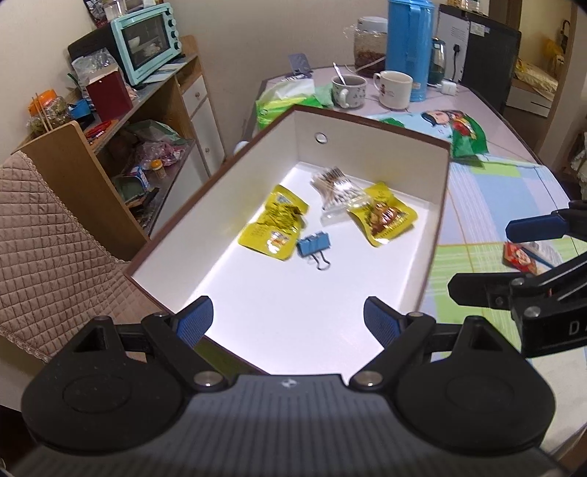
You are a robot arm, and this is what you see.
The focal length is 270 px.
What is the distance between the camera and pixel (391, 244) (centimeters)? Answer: 36
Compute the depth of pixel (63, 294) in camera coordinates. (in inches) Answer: 22
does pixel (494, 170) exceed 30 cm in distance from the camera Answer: yep
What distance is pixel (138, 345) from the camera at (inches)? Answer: 3
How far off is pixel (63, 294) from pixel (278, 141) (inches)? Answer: 28
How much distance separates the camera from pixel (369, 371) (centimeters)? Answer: 6
